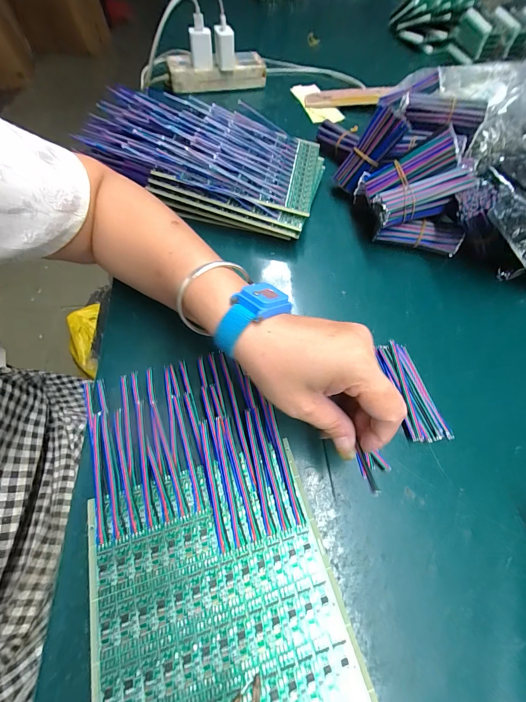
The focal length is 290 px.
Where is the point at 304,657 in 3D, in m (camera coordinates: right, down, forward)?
(0.027, 0.199, 0.191)

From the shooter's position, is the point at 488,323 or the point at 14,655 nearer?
the point at 14,655

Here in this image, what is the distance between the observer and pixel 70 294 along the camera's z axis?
1.280 meters

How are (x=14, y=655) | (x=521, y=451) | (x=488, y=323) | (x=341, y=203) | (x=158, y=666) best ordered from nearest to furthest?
(x=158, y=666) < (x=14, y=655) < (x=521, y=451) < (x=488, y=323) < (x=341, y=203)

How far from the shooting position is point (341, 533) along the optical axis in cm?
22.8

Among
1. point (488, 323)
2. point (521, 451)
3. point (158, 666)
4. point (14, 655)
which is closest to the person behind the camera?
point (158, 666)

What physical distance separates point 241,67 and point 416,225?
0.525m

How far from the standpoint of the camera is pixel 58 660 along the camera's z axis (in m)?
0.187

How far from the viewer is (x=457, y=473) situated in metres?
0.253

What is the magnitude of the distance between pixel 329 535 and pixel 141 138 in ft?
1.498

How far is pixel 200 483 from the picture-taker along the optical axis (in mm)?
241

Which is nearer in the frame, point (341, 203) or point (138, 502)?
point (138, 502)

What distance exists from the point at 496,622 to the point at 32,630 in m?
0.333

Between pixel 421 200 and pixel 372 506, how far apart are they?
0.337 m

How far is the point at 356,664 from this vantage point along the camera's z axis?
189mm

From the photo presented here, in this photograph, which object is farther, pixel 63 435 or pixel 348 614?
pixel 63 435

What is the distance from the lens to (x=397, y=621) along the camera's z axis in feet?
0.667

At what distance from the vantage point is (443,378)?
0.989 feet

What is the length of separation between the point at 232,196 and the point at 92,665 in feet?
1.407

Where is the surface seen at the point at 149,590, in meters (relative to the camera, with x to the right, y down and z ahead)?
(-0.079, 0.167, 0.205)

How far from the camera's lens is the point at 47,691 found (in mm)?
181

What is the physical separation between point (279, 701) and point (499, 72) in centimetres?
99.7

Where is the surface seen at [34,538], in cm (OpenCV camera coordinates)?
(-18.4, 15.0, 23.7)
